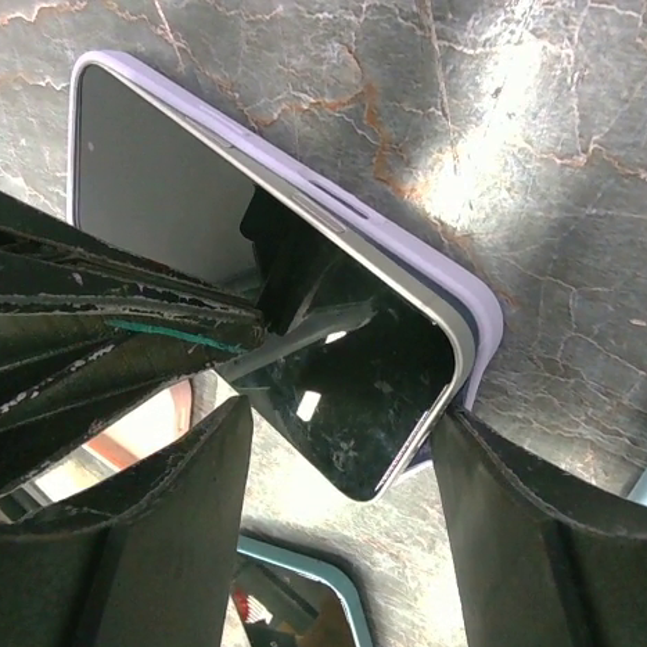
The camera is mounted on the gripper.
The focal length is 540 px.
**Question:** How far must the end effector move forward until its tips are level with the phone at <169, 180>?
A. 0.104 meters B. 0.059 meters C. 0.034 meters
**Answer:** B

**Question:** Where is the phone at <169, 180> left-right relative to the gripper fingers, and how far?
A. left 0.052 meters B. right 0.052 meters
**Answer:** A

